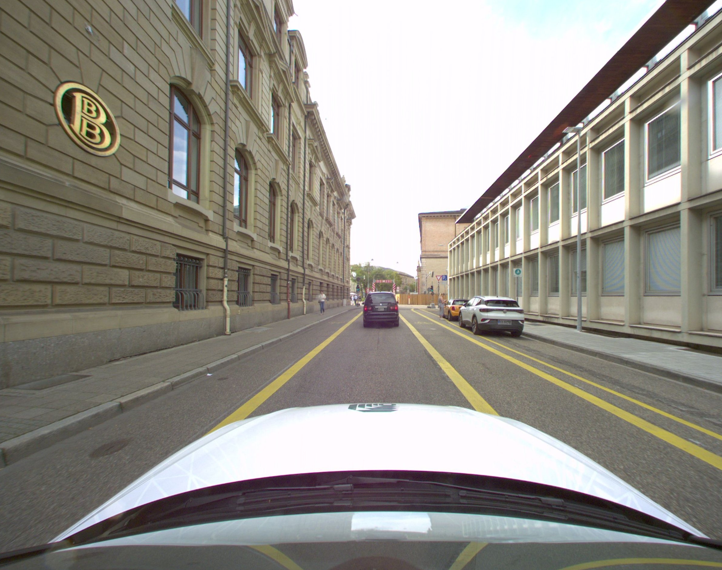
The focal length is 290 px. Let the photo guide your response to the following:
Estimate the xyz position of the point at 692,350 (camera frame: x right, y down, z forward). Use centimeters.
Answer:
(901, 176, 767)

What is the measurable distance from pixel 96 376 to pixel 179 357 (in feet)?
5.71

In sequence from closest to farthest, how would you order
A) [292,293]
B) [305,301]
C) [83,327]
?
[83,327] < [292,293] < [305,301]

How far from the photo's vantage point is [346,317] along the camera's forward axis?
22055 mm

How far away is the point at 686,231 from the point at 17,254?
1507 centimetres

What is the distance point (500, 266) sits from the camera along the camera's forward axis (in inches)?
856

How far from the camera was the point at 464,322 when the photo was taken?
13783 millimetres

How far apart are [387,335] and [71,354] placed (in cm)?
860

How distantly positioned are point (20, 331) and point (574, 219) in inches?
712

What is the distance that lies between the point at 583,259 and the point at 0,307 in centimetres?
1839

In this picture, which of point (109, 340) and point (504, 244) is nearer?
point (109, 340)

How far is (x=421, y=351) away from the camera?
785 centimetres

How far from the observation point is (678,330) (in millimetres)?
8239

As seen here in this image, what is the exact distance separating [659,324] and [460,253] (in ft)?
81.3

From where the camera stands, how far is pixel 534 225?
17.6m

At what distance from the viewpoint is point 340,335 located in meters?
11.5

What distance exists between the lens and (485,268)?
24879mm

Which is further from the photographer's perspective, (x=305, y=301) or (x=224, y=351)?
(x=305, y=301)

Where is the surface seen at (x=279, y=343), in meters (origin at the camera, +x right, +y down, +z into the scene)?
(-2.78, 2.00, 10.05)

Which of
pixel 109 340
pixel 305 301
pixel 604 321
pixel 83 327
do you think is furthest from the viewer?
pixel 305 301

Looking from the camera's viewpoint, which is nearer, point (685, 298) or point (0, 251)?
point (0, 251)

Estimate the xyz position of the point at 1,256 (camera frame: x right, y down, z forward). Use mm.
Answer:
(-5356, -413, 4515)

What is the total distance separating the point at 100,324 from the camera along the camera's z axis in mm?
5923
